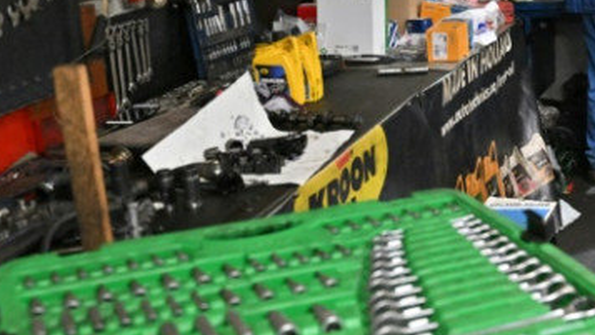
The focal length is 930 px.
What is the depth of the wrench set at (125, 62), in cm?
263.3
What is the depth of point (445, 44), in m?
3.467
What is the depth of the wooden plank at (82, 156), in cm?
137.0
